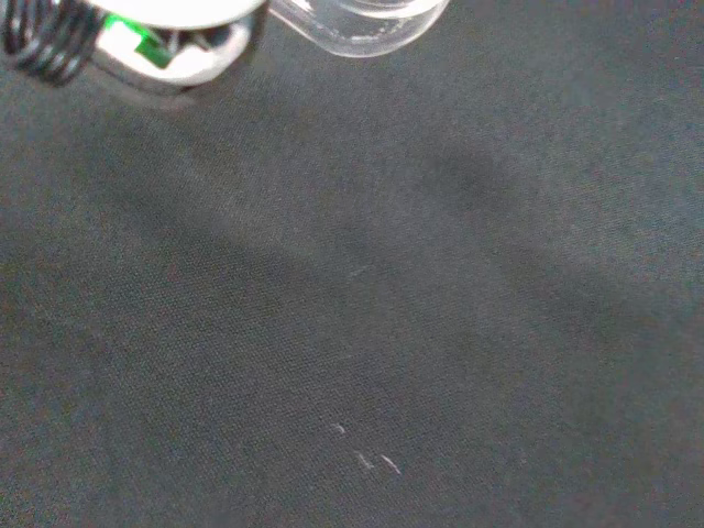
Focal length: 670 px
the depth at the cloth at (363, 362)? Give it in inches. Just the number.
6.8
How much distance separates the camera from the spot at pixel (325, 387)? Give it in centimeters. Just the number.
16.9
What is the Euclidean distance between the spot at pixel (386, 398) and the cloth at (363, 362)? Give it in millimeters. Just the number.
11
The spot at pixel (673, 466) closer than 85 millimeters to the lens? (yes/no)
No
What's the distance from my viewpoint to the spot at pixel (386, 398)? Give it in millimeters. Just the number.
171
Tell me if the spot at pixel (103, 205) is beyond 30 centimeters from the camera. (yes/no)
No
